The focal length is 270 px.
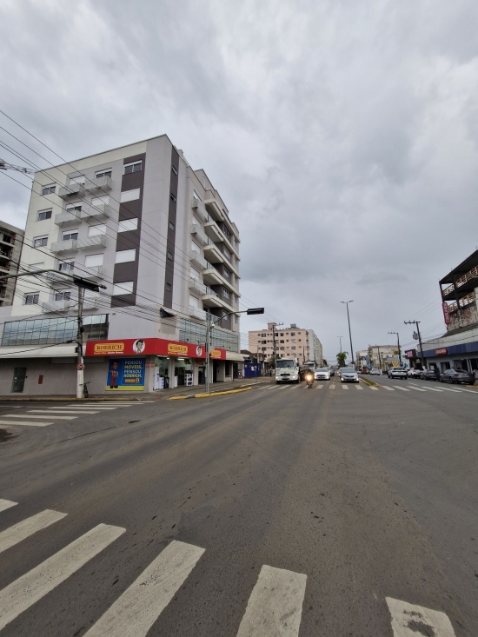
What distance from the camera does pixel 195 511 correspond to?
3727 millimetres

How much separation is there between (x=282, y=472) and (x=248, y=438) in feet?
7.71

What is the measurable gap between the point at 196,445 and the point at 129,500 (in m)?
2.74

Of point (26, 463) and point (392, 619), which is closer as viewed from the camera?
point (392, 619)

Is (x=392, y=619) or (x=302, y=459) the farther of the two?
(x=302, y=459)

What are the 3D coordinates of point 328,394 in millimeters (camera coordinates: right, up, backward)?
(5469, -4695, -16875)

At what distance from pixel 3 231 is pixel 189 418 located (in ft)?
236

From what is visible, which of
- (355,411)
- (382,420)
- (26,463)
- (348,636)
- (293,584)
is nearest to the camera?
(348,636)

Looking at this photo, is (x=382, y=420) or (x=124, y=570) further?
(x=382, y=420)

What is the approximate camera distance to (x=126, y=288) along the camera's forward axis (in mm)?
24984

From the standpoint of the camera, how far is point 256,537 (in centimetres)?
311

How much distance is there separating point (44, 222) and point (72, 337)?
14.2m

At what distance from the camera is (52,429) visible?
925cm

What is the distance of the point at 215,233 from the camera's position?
3547 centimetres

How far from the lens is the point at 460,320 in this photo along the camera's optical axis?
42.2 m

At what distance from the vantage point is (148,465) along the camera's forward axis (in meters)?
5.51

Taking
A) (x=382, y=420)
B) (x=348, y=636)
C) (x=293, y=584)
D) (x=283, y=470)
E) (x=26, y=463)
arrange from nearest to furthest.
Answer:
1. (x=348, y=636)
2. (x=293, y=584)
3. (x=283, y=470)
4. (x=26, y=463)
5. (x=382, y=420)

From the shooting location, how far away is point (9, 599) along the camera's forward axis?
231 centimetres

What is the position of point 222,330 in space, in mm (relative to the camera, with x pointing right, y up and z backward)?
(-2185, -1569, -35438)

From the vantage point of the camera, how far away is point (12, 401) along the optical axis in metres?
20.2

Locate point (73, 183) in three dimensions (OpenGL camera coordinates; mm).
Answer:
(-17401, 14158, -28891)

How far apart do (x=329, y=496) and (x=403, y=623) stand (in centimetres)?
209

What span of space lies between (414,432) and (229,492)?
5.92 meters
